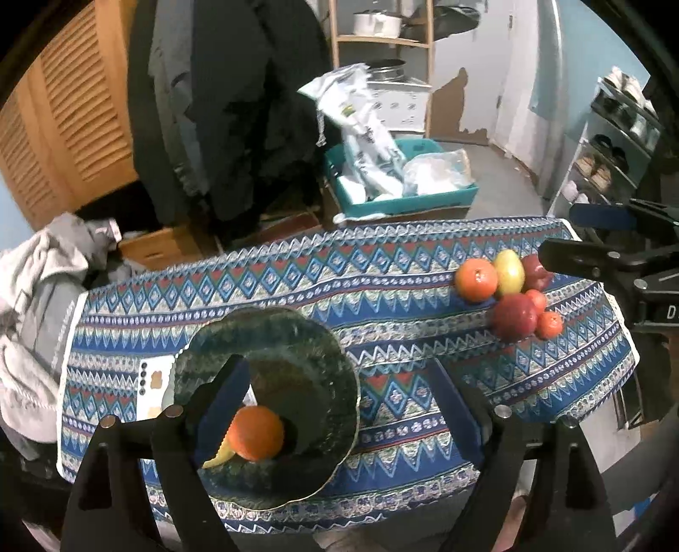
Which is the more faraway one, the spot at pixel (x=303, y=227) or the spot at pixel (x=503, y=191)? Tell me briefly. the spot at pixel (x=503, y=191)
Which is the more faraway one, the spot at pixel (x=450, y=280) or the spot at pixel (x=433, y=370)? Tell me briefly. the spot at pixel (x=450, y=280)
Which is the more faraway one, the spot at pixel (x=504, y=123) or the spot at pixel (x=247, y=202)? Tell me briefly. the spot at pixel (x=504, y=123)
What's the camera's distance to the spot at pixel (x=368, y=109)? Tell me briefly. 54.8 centimeters or so.
